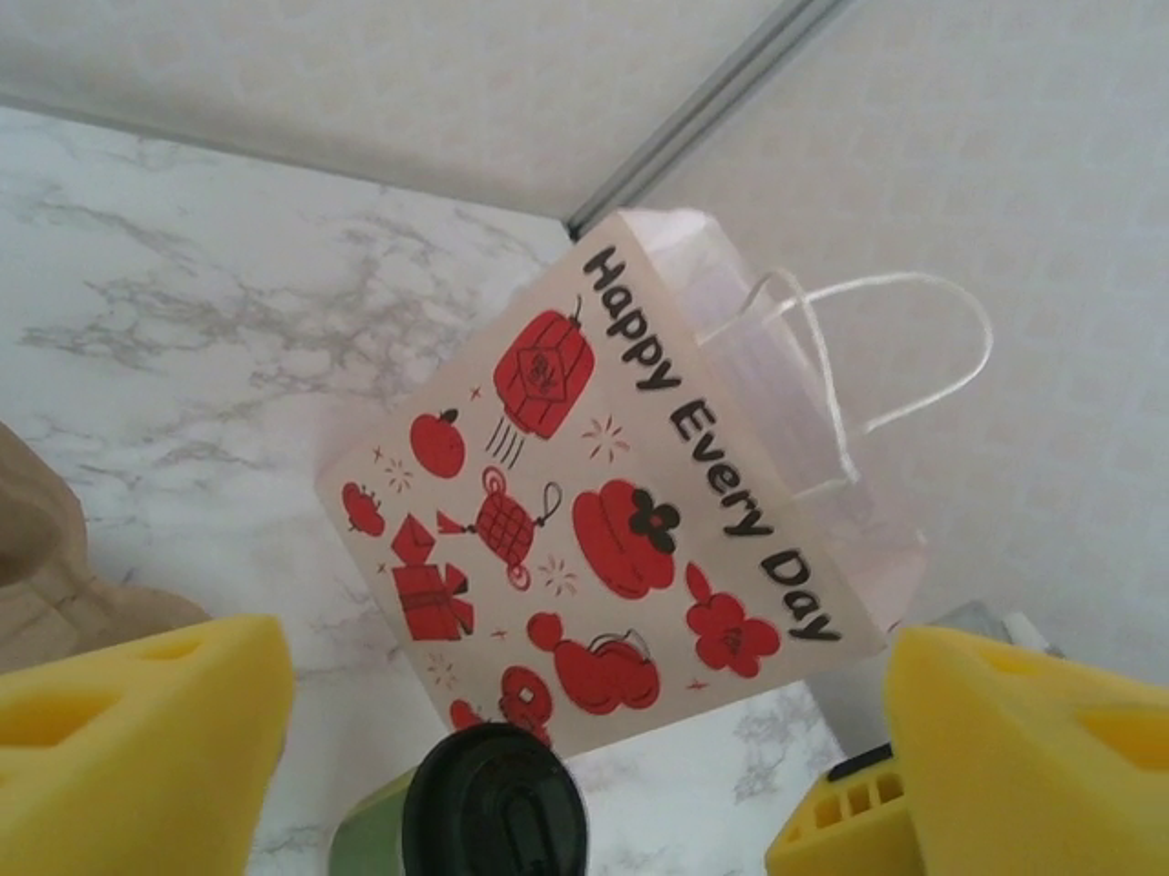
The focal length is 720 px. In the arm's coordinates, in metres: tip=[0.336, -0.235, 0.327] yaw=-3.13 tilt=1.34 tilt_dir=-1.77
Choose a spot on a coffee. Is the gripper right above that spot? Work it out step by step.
Coffee: at (494, 807)
Spot straight below the gripper: below the image
Error right in the image ≈ 0.117 m
Error up in the image ≈ 0.041 m
Image right, in the arm's axes = (cos(yaw), sin(yaw)) = (cos(-3.13), sin(-3.13)) = (-1.000, -0.012)
Image up, in the arm's axes = (-sin(yaw), cos(yaw)) = (0.012, -1.000)
Move = error right × image right + error up × image up = 0.117 × (-1.000, -0.012) + 0.041 × (0.012, -1.000) = (-0.117, -0.042) m
New position = tip + move = (0.336, -0.235) + (-0.117, -0.042) = (0.219, -0.277) m
Distance to move = √((-0.117)² + (-0.042)²) = 0.124 m
Lined up (within 0.02 m)? 0.124 ≥ 0.02, so no
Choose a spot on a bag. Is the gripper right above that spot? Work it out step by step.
Bag: at (603, 530)
Spot straight below the gripper: below the image
Error right in the image ≈ 0.125 m
Error up in the image ≈ 0.149 m
Image right, in the arm's axes = (cos(yaw), sin(yaw)) = (cos(-3.13), sin(-3.13)) = (-1.000, -0.012)
Image up, in the arm's axes = (-sin(yaw), cos(yaw)) = (0.012, -1.000)
Move = error right × image right + error up × image up = 0.125 × (-1.000, -0.012) + 0.149 × (0.012, -1.000) = (-0.123, -0.150) m
New position = tip + move = (0.336, -0.235) + (-0.123, -0.150) = (0.213, -0.385) m
Distance to move = √((-0.123)² + (-0.150)²) = 0.194 m
Lined up (within 0.02 m)? 0.194 ≥ 0.02, so no
